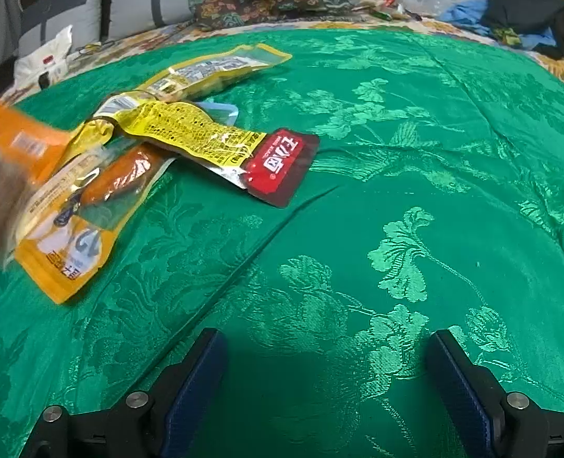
So how far away from us is the orange packet at pixel <67, 244> in this picture?
[a] 95 mm
[b] 165 mm

[b] 165 mm

Distance to the green patterned cloth at pixel <432, 166> exceeds distance to the point at <117, 411> by how much?
[a] 118 mm
[b] 63 mm

[a] 118 mm

When you look at this photo, can you tell me which of the two, the point at <419, 210> or the point at <143, 314>, is positioned farther away from the camera that took it?
[a] the point at <143, 314>
[b] the point at <419, 210>

[b] the point at <419, 210>

How far are the point at <117, 411> and the green patterned cloth at pixel <432, 166> from each other?
[a] 95 mm
[b] 201 mm

[b] 201 mm

What depth does the camera see the red packet at pixel <281, 166> at?
[a] 178 mm
[b] 252 mm
[c] 88 mm
[d] 125 mm

[a] 178 mm

What's the camera's distance to the long yellow packet at pixel <187, 124>?
[a] 395 mm
[b] 89 mm
[c] 188 mm
[d] 830 mm

[c] 188 mm

